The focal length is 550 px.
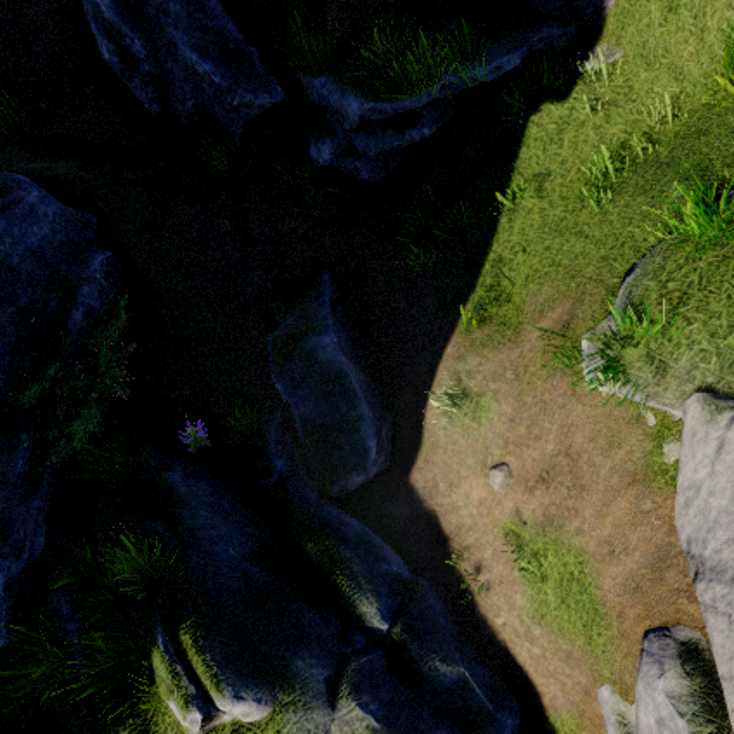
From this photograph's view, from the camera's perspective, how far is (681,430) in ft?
17.4

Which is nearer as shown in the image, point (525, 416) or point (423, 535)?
point (525, 416)

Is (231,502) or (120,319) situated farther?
(120,319)

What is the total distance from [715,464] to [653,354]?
4.14ft

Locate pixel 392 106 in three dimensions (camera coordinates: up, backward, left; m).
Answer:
(3.45, -7.86, -0.27)

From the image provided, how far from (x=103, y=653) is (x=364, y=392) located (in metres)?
4.68

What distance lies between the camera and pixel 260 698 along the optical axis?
17.5 feet

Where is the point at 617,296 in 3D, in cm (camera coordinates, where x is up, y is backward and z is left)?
(66, -602, -246)

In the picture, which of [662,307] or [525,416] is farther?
[525,416]

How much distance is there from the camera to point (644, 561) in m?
5.24

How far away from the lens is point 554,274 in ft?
23.4

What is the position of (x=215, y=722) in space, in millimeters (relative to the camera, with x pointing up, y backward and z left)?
(-3703, -5304, 1573)

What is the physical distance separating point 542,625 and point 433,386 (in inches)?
129

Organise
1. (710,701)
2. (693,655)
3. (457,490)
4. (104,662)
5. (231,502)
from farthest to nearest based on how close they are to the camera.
(457,490) > (231,502) > (104,662) > (693,655) > (710,701)

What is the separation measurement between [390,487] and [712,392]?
4.23 m

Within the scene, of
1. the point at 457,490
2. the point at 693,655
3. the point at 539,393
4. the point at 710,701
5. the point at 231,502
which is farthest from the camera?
the point at 457,490

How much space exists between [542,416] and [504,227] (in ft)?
9.71

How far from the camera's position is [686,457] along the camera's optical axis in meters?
5.01

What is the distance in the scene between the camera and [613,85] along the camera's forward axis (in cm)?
756

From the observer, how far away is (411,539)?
7.59 meters

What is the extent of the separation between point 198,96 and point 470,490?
8.47m

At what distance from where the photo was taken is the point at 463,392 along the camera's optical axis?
7.48 m

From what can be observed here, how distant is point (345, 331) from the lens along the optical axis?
347 inches
